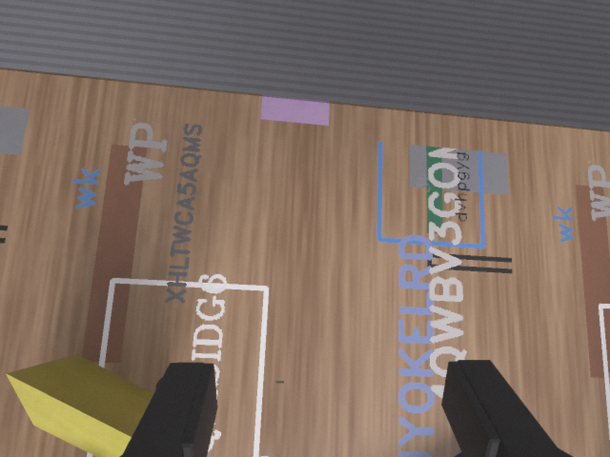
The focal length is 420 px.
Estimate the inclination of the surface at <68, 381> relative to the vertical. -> 0 degrees
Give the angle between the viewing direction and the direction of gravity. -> 13 degrees
